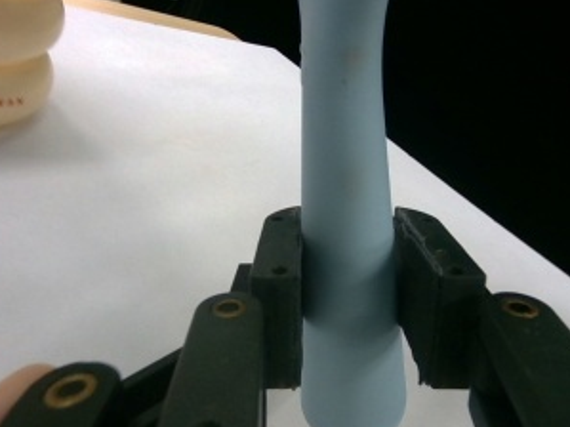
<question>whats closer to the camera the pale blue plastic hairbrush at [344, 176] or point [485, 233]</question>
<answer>the pale blue plastic hairbrush at [344, 176]</answer>
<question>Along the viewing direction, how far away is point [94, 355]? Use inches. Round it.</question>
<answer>6 inches</answer>
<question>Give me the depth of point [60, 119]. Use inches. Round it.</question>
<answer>9 inches</answer>
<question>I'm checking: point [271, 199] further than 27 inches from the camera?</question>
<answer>no</answer>
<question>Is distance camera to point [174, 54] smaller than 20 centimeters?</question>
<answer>no</answer>
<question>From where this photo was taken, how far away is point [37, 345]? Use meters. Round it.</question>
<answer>0.14 meters</answer>
